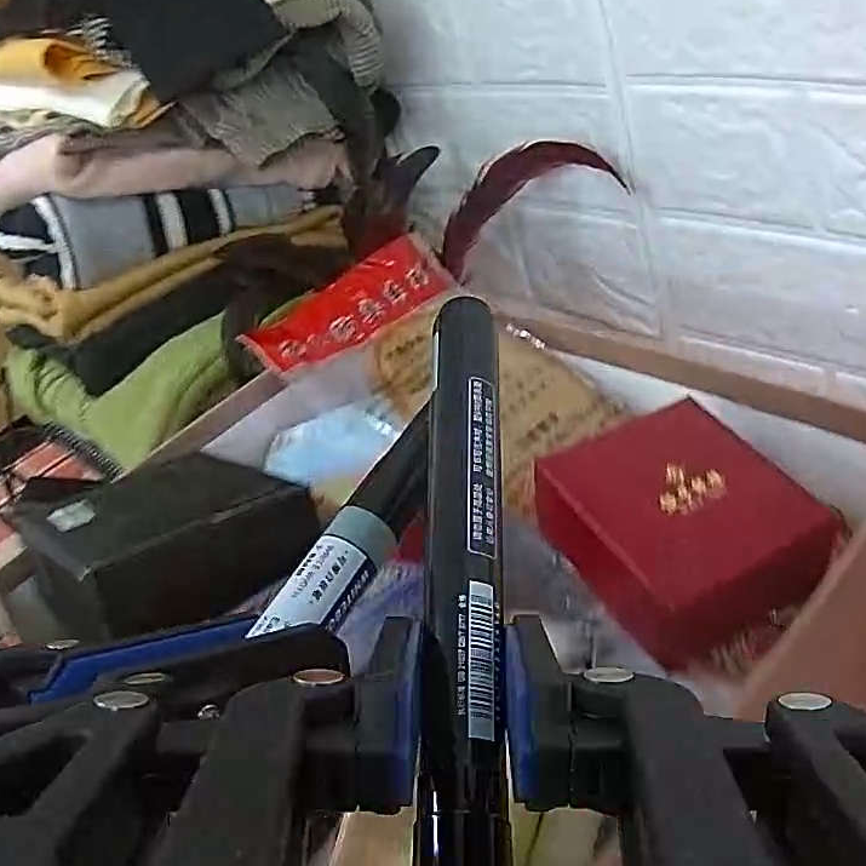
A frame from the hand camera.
Prompt: In the wrist camera image, does the red gift box located at [687, 534] need to be moved right or left to be at the black marker located at [465, 775]?
Response: left

Prompt: To get to the red gift box located at [687, 534], which way along the depth axis does the black marker located at [465, 775] move, closer to the camera or farther from it?
Response: farther

Prompt: I need to know whether the red gift box located at [687, 534] is too wide for fingers that open to 5cm. Is it? Write 1 for yes and 0 for no.
Response: 1

